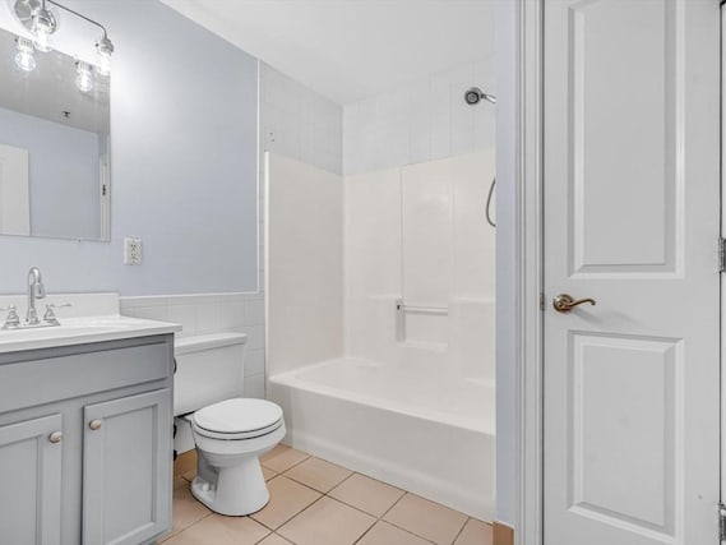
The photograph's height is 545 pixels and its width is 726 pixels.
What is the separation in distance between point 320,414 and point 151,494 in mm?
968

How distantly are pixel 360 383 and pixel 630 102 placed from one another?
226cm

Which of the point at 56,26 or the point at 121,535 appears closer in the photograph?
the point at 121,535

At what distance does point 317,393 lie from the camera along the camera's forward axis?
223 cm

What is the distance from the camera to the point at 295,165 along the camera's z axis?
8.64ft

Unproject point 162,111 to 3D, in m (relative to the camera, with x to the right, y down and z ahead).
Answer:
(-0.98, -0.79, 1.96)

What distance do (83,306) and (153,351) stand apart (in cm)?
52

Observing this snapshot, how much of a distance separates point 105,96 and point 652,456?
8.01ft

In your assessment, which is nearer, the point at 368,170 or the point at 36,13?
the point at 36,13

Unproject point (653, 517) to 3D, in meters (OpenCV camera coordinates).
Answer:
(0.84, 0.71, 1.14)

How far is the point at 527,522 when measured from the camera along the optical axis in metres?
1.31

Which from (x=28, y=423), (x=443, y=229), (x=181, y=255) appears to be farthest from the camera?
(x=443, y=229)

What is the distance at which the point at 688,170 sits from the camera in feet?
3.60

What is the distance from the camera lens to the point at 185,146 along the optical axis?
81.0 inches

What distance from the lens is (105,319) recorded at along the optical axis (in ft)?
5.43

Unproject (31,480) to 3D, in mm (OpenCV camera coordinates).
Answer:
(-929, 582, 1123)

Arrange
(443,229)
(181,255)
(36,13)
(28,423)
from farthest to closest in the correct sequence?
(443,229) > (181,255) > (36,13) > (28,423)

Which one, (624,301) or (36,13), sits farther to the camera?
(36,13)

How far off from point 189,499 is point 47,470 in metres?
0.82

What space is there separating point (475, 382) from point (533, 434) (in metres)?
1.18

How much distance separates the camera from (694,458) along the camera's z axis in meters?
1.09

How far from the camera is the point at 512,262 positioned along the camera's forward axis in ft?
4.41

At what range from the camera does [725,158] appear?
105cm
